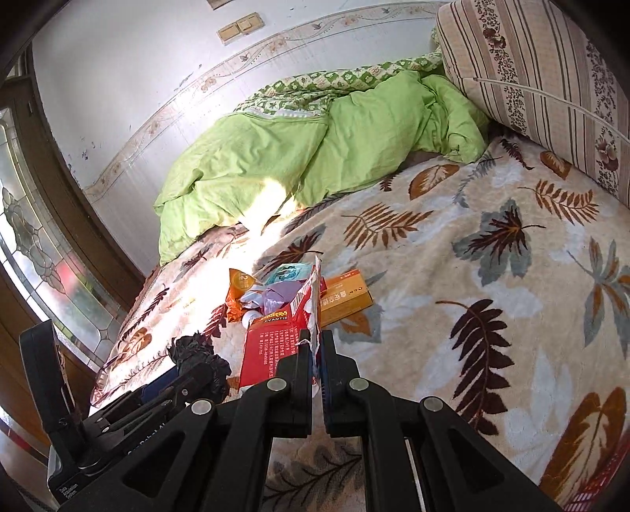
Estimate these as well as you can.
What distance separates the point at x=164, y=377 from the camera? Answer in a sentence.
The point at x=164, y=377 has a depth from the camera of 183 mm.
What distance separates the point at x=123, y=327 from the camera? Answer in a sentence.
The point at x=123, y=327 has a depth from the camera of 584 mm.
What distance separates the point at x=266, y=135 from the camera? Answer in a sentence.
The point at x=266, y=135 has a depth from the camera of 550 mm.
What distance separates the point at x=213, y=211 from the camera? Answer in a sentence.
The point at x=213, y=211 has a depth from the camera of 573 mm.
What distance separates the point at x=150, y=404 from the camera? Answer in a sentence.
The point at x=150, y=404 has a depth from the camera of 116 mm.
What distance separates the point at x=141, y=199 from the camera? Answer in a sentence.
The point at x=141, y=199 has a depth from the camera of 905 mm.
